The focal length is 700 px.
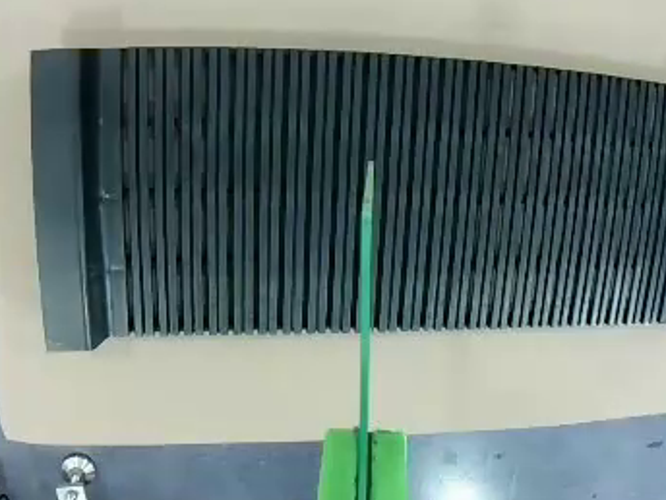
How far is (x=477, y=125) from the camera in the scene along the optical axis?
1.391 ft

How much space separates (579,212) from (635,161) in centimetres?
5.6

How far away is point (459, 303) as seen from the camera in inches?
17.97

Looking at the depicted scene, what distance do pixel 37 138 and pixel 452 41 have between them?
26.1cm

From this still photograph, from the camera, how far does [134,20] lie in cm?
39.7

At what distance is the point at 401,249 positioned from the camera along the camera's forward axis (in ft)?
1.449

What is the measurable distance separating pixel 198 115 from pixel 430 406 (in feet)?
0.869

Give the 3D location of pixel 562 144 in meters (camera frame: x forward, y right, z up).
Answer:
(0.437, 0.151, 0.071)

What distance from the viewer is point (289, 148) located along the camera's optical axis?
0.410 m

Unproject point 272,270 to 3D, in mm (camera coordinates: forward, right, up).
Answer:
(429, -38, -13)

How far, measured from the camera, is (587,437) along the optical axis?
63.92 inches

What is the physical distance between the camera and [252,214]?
0.420m

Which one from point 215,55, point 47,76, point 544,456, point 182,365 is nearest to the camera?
point 47,76

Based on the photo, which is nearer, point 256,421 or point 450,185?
point 450,185

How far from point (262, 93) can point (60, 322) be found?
0.181 metres

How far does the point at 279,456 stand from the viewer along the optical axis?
1489 mm

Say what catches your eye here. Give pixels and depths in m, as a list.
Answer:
- slotted rack [217,218]: 0.416 m
